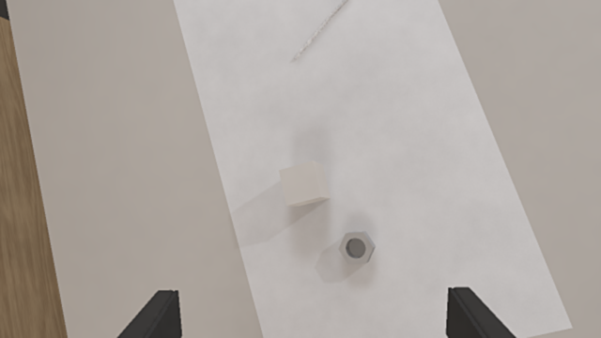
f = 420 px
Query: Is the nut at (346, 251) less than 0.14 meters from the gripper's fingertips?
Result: No
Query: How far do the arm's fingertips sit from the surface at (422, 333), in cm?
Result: 24.0 centimeters
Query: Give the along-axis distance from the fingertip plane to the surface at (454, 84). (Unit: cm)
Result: 23.5 centimeters
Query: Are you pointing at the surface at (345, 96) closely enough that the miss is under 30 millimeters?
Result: No
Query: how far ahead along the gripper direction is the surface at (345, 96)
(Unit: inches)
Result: 10.3 inches
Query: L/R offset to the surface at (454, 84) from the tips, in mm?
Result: Right 120 millimeters
